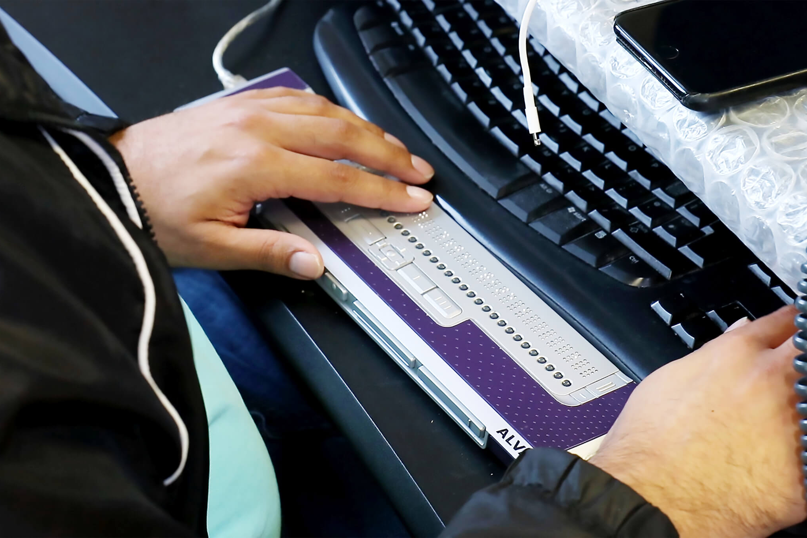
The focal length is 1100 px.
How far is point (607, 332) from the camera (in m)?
0.61
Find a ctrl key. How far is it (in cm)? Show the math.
Pixel: (632, 271)
Opposite edges: (604, 266), (664, 280)
Span in pixels = √((664 - 604)² + (280 - 266)²) = 62 px
Physical span ≈ 3.5 cm
Distance = focal length · physical span / span in pixels = 1100 · 3.5 / 62 = 62.1 cm
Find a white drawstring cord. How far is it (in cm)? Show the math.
Pixel: (147, 295)
Opposite edges: (44, 129), (187, 459)
Span in pixels = √((187 - 44)² + (459 - 129)²) = 360 px
Physical span ≈ 17.9 cm
Distance = focal length · physical span / span in pixels = 1100 · 17.9 / 360 = 54.7 cm
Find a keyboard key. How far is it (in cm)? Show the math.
Pixel: (653, 250)
Opposite edges: (620, 228), (686, 271)
Span in pixels = √((686 - 620)² + (271 - 228)²) = 79 px
Physical span ≈ 4.5 cm
Distance = focal length · physical span / span in pixels = 1100 · 4.5 / 79 = 62.7 cm
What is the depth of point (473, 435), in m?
0.58
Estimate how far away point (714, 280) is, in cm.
60.7
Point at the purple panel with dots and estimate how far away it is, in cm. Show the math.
Pixel: (479, 356)
Opposite edges: (290, 204), (597, 437)
Span in pixels = √((597 - 290)² + (437 - 204)²) = 385 px
Physical span ≈ 20.6 cm
Distance = focal length · physical span / span in pixels = 1100 · 20.6 / 385 = 58.9 cm
